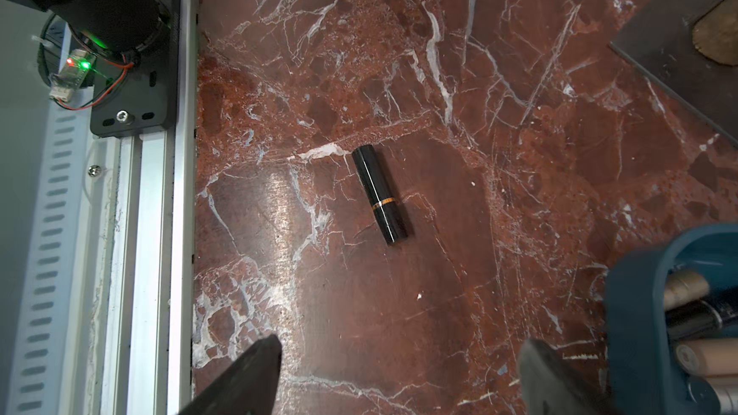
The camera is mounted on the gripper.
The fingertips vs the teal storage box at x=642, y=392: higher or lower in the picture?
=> higher
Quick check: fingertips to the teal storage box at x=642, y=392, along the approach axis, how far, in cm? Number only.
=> 3.8
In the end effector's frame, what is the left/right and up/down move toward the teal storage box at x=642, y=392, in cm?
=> 14.2 to the right / 8.5 down
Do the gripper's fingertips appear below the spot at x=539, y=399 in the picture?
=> no
